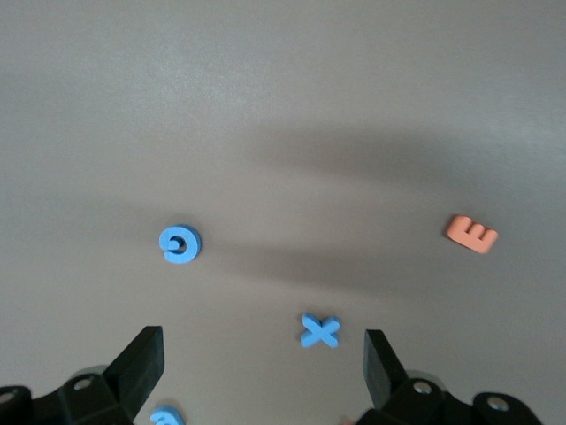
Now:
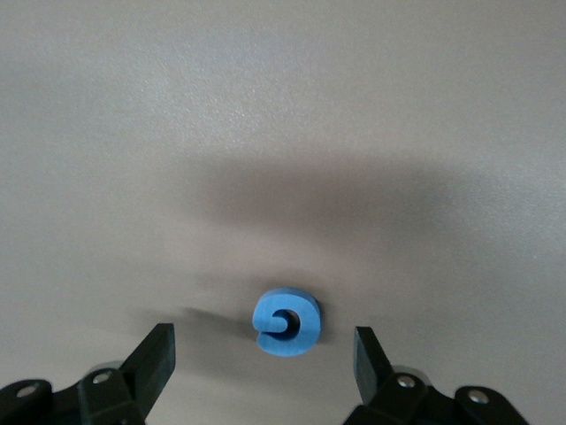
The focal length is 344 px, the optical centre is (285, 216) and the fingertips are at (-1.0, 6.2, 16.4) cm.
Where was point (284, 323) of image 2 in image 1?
[177, 245]
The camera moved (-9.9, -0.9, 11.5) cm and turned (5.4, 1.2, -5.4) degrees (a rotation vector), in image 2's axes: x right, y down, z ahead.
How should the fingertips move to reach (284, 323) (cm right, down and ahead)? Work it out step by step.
Match in image 1: (177, 245)
Lens distortion: small
Without the rotation = (177, 245) rotated by (-5.4, -1.2, 5.4) degrees = (164, 267)
Shift in x = 164 - 284 = -120 px
Pixels from centre = 164 - 285 = -121 px
Depth = (focal length × move right - pixels from centre × move ahead) / shift = (344 × (-9.9) - (-121) × 11.5) / (-120) = (-3405.6 - (-1391.5)) / (-120) = -2014.1 / (-120) = 16.8 cm
Right of the camera = (x - centre x) × depth / focal length = (284 - 285) × 16.8 / 344 = 0.0 cm
Down from the camera = (y - centre y) × depth / focal length = (323 - 216) × 16.8 / 344 = 5.2 cm
From the fingertips = (right, down, depth) - fingertips = (0.0, 5.2, 16.8) - (-1.0, 6.2, 16.4) = (1.0, -1.0, 0.4) cm
Between the fingers? yes
